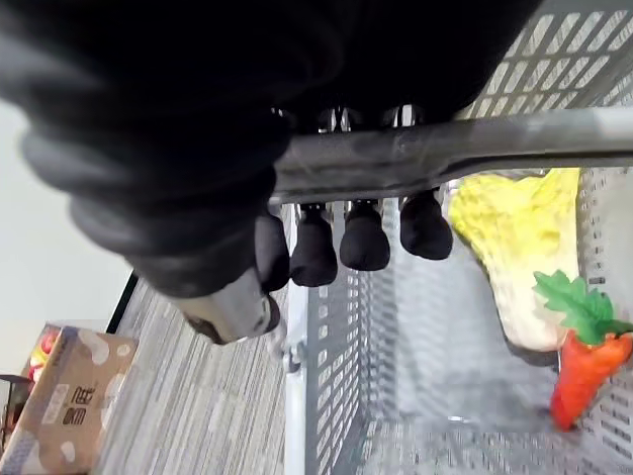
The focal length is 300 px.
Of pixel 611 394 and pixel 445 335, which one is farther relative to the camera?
pixel 445 335

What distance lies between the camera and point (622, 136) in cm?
7.7

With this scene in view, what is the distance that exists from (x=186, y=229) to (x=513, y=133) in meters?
0.082

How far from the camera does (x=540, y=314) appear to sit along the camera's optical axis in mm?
268

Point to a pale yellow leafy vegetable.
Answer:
(514, 249)

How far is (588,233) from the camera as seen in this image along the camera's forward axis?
264mm

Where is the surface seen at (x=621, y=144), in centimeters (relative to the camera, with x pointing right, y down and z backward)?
(7.7, -2.4, -7.8)

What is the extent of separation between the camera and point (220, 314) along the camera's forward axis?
78 mm

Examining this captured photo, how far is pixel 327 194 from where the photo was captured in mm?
100

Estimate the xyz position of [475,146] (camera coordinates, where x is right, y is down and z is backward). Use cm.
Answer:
(4.2, -2.4, -8.2)

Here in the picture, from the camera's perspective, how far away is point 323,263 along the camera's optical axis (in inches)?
4.89

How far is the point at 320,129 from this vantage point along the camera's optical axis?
3.86 inches

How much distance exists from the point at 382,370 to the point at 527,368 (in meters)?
0.141

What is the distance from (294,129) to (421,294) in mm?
299

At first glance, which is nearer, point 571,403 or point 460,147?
point 460,147

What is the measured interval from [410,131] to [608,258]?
0.264 meters

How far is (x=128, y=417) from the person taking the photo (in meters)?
0.912

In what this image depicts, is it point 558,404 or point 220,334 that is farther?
point 558,404
